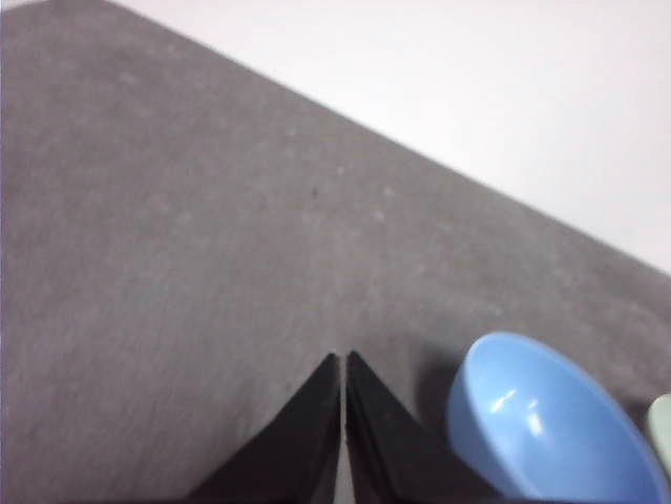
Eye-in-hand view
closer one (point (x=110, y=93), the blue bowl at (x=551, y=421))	the blue bowl at (x=551, y=421)
